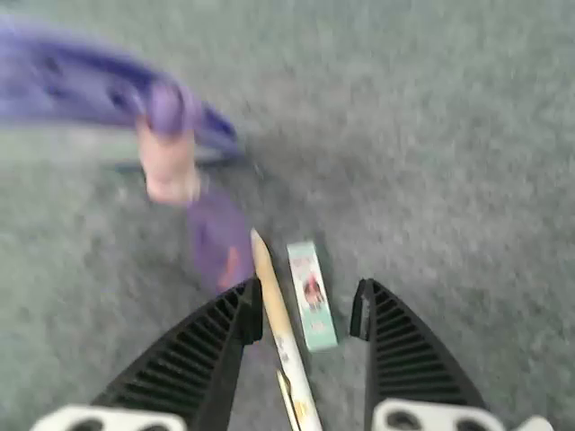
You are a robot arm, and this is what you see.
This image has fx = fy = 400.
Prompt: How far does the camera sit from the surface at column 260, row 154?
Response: 284 millimeters

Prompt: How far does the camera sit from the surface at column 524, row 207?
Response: 249 millimeters

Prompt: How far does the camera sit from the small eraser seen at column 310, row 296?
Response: 224 millimeters

